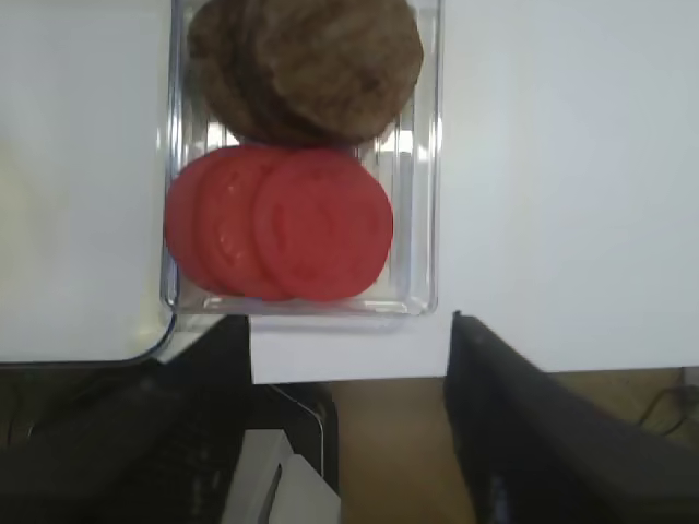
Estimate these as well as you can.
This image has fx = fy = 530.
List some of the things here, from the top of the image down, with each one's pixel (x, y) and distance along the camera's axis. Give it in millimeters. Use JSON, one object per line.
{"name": "brown meat patty", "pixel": [209, 42], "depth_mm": 269}
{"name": "brown meat patty", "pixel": [346, 69], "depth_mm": 268}
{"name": "white tray", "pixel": [83, 83], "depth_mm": 305}
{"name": "brown meat patty", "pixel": [284, 127], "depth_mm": 270}
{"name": "clear plastic tray", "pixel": [404, 159], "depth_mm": 307}
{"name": "red tomato slice", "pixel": [180, 200], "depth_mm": 252}
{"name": "red tomato slice", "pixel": [323, 225], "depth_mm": 279}
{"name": "red tomato slice", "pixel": [227, 247], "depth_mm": 258}

